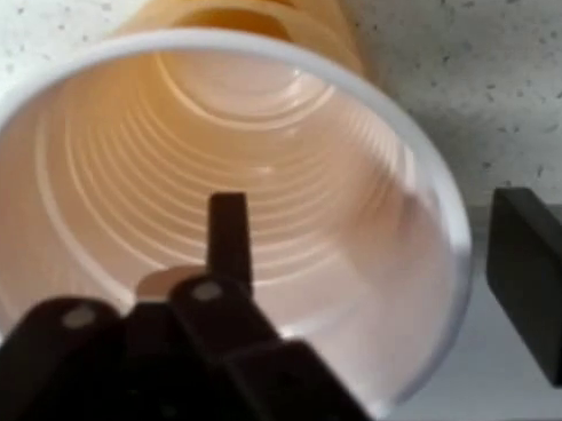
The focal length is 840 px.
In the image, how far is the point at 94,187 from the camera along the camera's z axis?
20.6 cm

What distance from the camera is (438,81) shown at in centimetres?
26.2

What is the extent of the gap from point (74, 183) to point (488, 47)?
133 mm

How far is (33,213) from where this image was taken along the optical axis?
184mm

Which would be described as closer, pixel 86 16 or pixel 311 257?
pixel 311 257

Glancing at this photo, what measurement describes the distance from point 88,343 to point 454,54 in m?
0.179

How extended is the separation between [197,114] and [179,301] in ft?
0.455

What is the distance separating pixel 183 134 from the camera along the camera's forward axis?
0.246 m

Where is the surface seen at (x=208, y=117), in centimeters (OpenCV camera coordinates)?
(-2.2, -2.9, 25.7)

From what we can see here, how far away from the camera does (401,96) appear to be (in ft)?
0.873

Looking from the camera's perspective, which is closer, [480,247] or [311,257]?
[311,257]

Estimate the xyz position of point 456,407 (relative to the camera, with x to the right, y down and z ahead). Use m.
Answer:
(0.064, 0.073, 0.323)

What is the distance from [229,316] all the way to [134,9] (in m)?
0.159

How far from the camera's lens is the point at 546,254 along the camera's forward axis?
0.471 ft

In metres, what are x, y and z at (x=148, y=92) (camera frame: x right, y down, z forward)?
(-0.039, -0.035, 0.243)

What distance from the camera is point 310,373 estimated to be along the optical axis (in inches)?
3.92

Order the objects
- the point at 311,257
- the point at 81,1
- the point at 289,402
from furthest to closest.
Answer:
the point at 81,1 → the point at 311,257 → the point at 289,402

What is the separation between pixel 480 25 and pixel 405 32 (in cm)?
2.2

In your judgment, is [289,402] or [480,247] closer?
[289,402]

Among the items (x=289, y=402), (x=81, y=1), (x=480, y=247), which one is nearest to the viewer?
(x=289, y=402)

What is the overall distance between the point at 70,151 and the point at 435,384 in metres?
0.179

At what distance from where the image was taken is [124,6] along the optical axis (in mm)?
254

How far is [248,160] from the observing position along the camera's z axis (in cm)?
25.1
